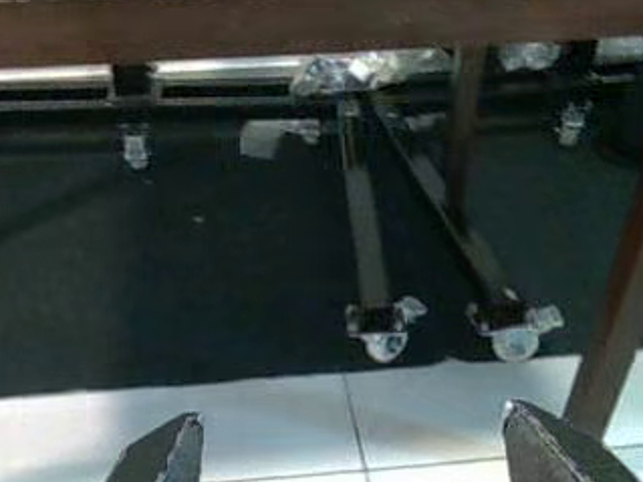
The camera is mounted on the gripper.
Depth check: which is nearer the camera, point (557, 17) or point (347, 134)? point (557, 17)
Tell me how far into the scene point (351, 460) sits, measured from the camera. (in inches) 40.6
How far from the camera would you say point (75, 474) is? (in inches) 39.1
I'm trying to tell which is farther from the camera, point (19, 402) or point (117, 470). point (19, 402)
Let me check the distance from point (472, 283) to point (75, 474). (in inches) 23.6
